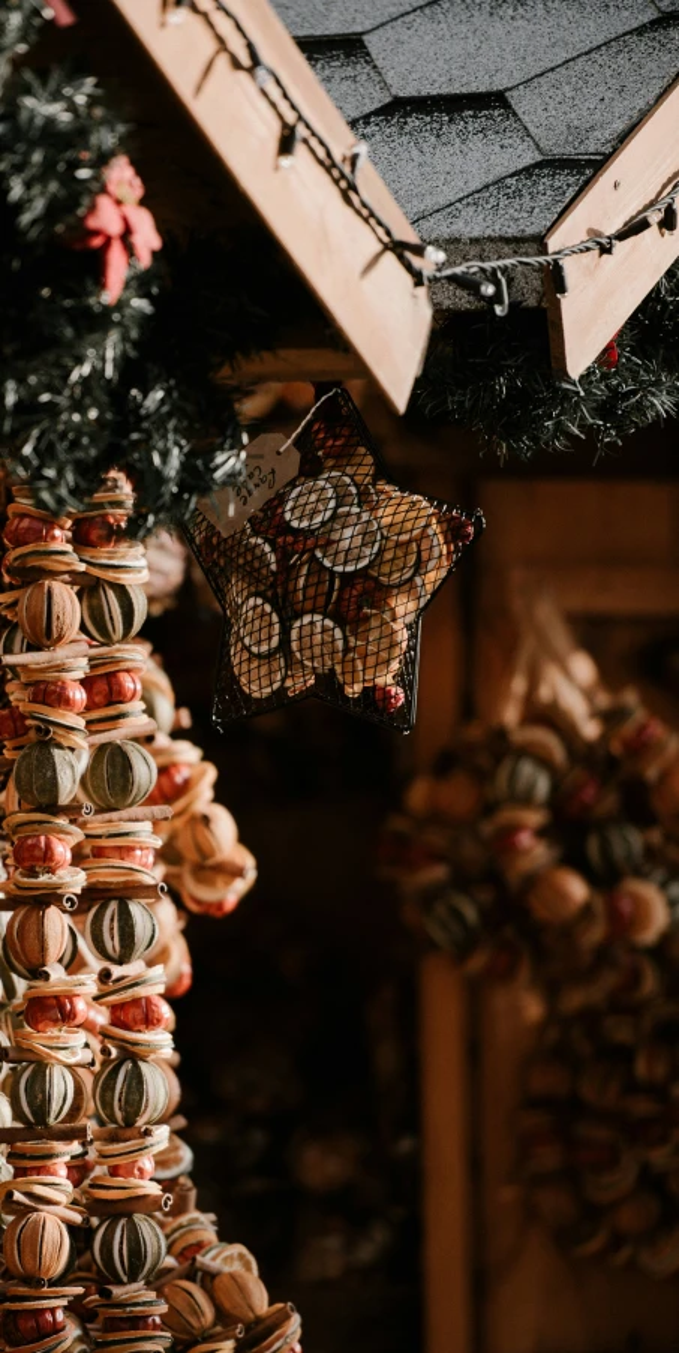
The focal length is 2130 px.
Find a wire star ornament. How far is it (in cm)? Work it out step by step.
Pixel: (329, 582)
Endpoints: (290, 701), (349, 396)
Size in the image = sqrt((349 - 290)**2 + (701 - 396)**2) = 311 px
True size ~ 23.5 cm
Distance from the camera = focal length * true size / size in the image = 2130 * 23.5 / 311 = 160.9 cm
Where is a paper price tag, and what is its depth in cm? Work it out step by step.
Pixel: (254, 483)
Endpoints: (215, 525), (291, 442)
Size in the image = sqrt((291 - 215)**2 + (525 - 442)**2) = 113 px
True size ~ 8.5 cm
Distance from the camera = focal length * true size / size in the image = 2130 * 8.5 / 113 = 160.2 cm
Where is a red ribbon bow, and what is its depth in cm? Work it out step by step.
Pixel: (120, 226)
Endpoints: (113, 304), (122, 155)
Size in the image = sqrt((122 - 113)**2 + (304 - 155)**2) = 149 px
True size ~ 9.3 cm
Distance from the camera = focal length * true size / size in the image = 2130 * 9.3 / 149 = 132.9 cm
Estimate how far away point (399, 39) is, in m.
1.68
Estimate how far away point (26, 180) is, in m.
1.26
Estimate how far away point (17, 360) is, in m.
1.31
